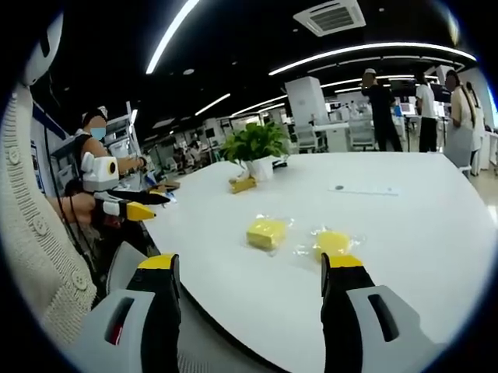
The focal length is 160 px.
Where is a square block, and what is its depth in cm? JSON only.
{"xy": [266, 231], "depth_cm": 41.0}
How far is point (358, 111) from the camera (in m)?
4.313
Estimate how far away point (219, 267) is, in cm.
37.6
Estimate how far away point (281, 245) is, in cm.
40.2
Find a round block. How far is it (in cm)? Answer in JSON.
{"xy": [332, 242], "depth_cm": 30.1}
